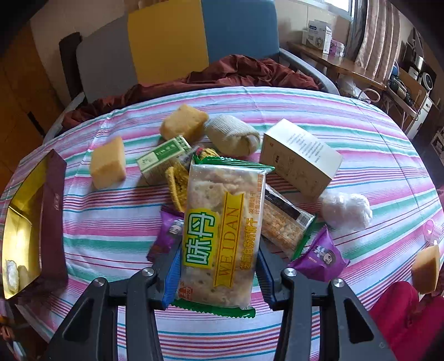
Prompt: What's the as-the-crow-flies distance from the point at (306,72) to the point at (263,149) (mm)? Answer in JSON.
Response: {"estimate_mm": 587}

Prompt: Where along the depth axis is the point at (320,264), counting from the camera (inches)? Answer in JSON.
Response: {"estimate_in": 4.9}

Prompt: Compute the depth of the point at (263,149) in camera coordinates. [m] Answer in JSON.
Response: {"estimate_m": 0.211}

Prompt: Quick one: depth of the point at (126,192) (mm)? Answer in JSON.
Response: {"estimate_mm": 215}

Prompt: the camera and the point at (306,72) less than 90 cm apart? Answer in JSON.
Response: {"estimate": true}

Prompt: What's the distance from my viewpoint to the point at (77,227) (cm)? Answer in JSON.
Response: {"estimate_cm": 19.5}

